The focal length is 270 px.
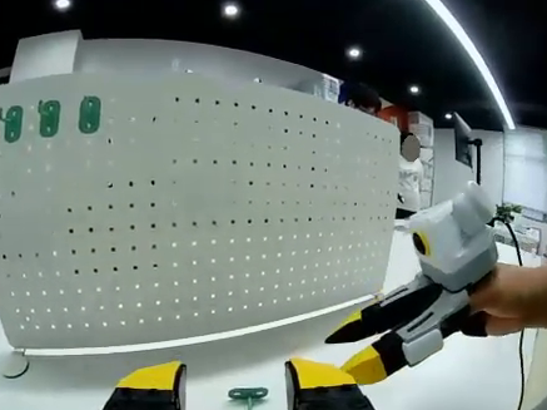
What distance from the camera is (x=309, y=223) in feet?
1.34

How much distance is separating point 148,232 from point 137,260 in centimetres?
3.8

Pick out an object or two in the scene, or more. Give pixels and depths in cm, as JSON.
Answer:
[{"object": "white pegboard mounting plate", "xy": [187, 221], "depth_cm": 31.2}, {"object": "small green hook", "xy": [249, 400], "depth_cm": 22.9}]

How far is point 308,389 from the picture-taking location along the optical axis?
0.243 feet

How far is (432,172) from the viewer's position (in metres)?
4.27

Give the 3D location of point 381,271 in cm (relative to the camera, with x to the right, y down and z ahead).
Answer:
(24.0, 13.6, 53.4)

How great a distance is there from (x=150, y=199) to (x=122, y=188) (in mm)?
37

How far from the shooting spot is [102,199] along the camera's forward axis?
25.6cm

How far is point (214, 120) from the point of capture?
31.6cm

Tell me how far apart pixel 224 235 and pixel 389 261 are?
2.151 ft

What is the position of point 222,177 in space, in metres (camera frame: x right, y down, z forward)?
(-0.064, -0.035, 0.329)

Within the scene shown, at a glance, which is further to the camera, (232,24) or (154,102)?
(232,24)

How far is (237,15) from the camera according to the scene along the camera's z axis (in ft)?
7.86

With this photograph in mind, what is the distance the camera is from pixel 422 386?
248 mm

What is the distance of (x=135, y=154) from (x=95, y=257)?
0.13m

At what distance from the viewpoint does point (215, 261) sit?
0.34 metres

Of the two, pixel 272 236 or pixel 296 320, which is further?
pixel 296 320

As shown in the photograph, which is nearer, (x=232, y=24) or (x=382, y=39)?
(x=232, y=24)
